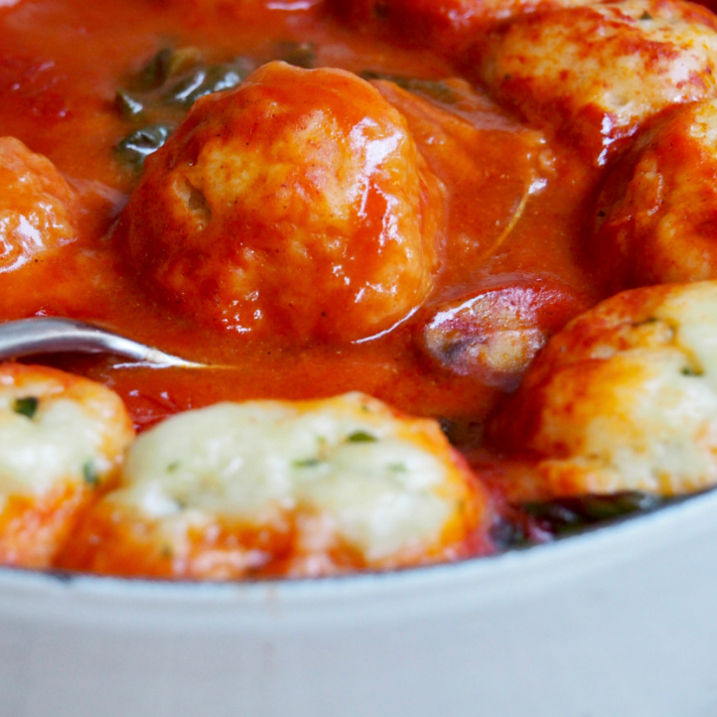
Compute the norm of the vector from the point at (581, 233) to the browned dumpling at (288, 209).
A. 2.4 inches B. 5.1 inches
A.

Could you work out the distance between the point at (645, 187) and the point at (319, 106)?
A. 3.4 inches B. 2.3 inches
B.

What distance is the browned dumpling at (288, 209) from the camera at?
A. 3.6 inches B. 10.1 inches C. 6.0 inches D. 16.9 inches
B.

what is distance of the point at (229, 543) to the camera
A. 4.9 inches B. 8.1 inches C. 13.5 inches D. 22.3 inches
B.

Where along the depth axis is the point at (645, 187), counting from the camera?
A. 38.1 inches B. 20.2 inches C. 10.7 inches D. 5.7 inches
C.

